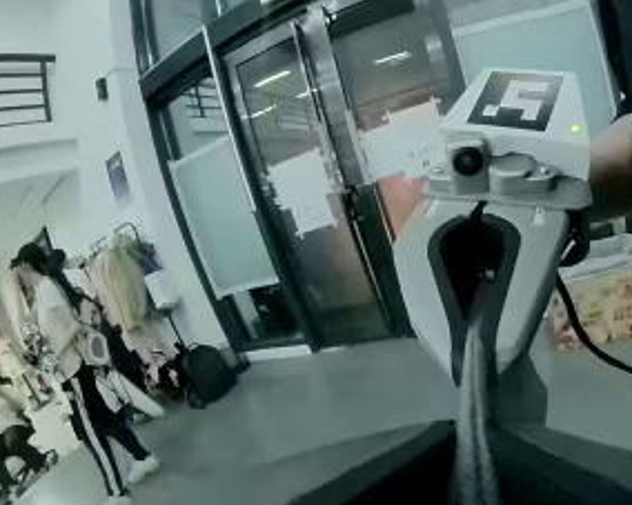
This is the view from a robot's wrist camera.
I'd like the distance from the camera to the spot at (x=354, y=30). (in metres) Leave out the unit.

1.80

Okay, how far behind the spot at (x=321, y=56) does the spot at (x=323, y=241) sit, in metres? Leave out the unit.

0.37

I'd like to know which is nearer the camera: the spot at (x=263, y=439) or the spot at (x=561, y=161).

spot at (x=561, y=161)

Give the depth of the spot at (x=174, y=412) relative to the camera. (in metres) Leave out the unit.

2.55

